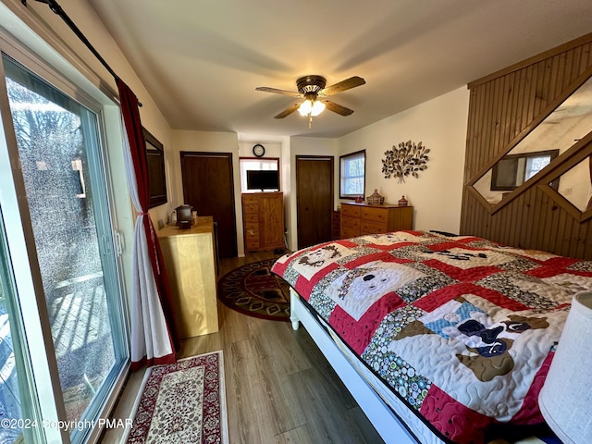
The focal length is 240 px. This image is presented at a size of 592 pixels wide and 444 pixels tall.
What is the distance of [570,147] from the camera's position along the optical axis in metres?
1.89

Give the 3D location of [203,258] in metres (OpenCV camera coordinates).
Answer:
(-0.83, 0.33, 2.18)

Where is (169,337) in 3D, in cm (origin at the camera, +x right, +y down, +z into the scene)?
(-96, 87, 183)

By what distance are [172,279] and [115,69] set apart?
1.64m

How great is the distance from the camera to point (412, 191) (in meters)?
3.34

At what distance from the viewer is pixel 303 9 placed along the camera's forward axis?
4.74 feet

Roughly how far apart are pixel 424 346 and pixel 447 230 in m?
2.52

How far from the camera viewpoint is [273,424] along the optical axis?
1.37 metres

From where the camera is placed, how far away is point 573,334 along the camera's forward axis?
0.41m

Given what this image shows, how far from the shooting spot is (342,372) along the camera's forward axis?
141 centimetres

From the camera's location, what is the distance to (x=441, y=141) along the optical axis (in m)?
2.89

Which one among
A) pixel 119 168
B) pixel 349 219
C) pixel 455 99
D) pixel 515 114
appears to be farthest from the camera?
pixel 349 219

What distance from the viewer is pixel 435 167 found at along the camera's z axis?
9.81 feet

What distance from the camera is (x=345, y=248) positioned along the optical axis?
1.98m

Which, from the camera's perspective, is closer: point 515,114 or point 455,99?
point 515,114

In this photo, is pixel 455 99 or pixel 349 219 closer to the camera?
pixel 455 99

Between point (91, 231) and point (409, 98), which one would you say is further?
point (409, 98)

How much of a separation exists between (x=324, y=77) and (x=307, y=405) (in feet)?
8.67

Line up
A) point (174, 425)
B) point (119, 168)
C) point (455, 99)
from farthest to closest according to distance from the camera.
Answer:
point (455, 99) > point (119, 168) > point (174, 425)

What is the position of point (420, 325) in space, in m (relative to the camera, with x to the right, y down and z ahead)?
(0.50, 0.41, 0.97)

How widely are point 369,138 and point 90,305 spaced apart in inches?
161

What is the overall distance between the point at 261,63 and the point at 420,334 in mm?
2215

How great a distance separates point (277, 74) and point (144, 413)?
2.72m
